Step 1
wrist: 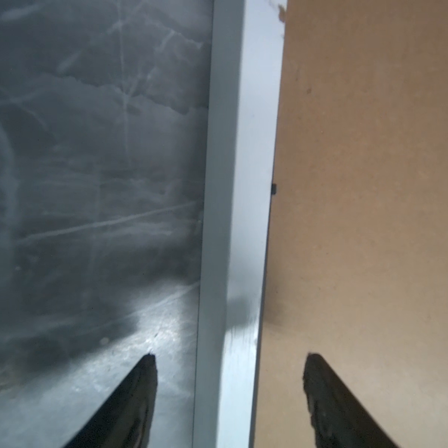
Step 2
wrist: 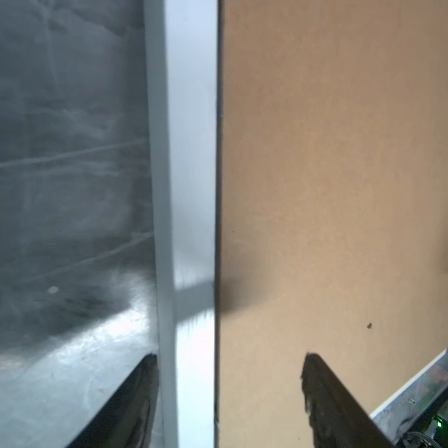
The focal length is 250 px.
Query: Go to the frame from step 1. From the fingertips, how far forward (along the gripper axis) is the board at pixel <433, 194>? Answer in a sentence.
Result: It's 1.7 inches.
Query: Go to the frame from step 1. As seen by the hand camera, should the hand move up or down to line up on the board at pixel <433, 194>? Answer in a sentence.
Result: The gripper should go up.
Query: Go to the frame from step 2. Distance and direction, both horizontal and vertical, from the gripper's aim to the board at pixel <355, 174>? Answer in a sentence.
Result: Adjust 2.5 inches right and 2.0 inches up.
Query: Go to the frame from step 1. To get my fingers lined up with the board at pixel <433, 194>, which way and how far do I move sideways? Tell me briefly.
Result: Just about 3.5 inches right.
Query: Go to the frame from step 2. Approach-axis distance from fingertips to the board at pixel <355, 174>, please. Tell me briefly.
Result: 2.6 inches or so.
